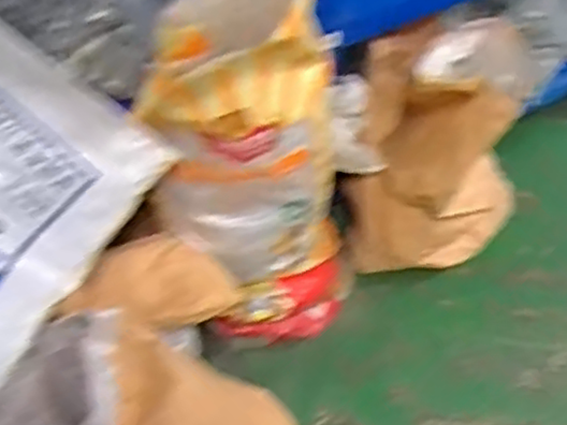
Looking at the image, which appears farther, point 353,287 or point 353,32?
point 353,287

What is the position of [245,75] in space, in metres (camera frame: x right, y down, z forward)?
(-0.050, -0.194, 1.071)

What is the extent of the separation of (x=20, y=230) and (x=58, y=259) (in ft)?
0.217

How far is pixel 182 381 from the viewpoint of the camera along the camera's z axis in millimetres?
1102

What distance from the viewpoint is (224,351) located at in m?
1.477

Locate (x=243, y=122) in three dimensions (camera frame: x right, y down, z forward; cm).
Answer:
(-5.7, -13.4, 113.3)

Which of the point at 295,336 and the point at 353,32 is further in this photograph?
the point at 295,336

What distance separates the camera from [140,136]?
3.656 feet

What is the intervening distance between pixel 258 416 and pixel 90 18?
0.689 metres

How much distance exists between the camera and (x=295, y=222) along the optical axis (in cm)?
132.7

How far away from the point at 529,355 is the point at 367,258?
420 mm

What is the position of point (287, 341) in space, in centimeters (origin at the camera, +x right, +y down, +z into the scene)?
(1.1, 27.6, 150.0)

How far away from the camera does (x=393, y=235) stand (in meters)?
1.550

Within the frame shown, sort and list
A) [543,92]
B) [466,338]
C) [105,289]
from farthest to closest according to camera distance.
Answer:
[543,92] → [466,338] → [105,289]

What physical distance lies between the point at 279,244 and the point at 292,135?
0.237m

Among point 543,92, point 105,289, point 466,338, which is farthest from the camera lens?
point 543,92

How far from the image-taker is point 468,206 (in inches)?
57.36

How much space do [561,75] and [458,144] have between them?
73.5 cm

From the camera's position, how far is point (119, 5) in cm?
118.9

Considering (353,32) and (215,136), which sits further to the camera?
(353,32)

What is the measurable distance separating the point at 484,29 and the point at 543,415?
778mm

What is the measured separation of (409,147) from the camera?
1.418 meters

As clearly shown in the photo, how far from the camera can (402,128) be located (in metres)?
1.445
